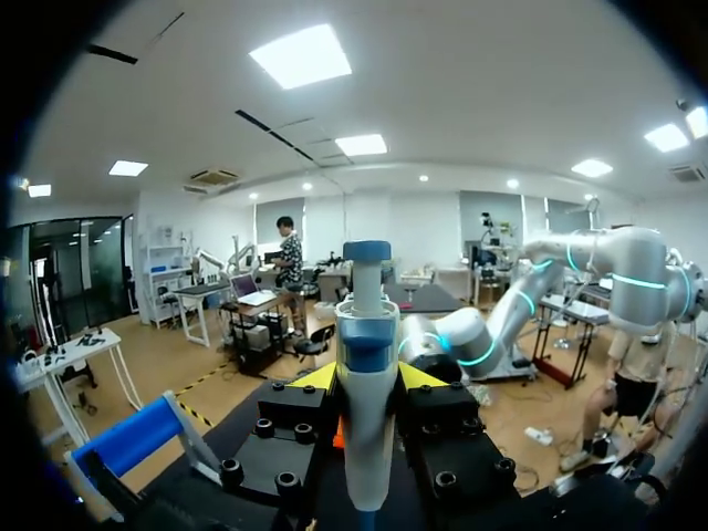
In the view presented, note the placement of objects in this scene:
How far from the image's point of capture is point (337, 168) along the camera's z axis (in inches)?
142.38

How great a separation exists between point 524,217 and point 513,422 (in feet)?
16.17

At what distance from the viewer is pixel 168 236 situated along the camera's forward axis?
10.863 ft

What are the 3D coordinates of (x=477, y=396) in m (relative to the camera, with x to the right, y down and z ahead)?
(0.921, 0.988, 1.607)

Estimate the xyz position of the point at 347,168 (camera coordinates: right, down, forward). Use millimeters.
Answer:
(-296, -1794, 3592)

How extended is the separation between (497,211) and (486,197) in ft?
1.38

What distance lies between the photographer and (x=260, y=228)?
5.68 metres

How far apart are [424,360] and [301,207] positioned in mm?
5606

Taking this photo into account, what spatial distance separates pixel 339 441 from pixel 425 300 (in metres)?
1.71

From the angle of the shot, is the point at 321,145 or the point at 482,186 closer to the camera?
the point at 321,145

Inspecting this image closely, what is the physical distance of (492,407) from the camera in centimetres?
148.2

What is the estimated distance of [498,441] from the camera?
3.614 ft

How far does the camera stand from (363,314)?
85 millimetres

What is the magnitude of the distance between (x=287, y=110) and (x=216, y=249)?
412.9 cm

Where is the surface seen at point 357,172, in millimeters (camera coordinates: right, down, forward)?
(-137, -1814, 3772)

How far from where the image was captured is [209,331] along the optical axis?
3.08 meters

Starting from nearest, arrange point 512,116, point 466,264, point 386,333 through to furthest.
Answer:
point 386,333 < point 512,116 < point 466,264

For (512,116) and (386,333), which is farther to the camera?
(512,116)

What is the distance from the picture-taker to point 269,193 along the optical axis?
15.263 ft

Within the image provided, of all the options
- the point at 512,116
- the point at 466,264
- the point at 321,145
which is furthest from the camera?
the point at 466,264

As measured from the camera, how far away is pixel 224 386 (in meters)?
1.77

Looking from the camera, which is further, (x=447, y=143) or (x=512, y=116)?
(x=447, y=143)

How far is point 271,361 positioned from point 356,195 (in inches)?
158.78
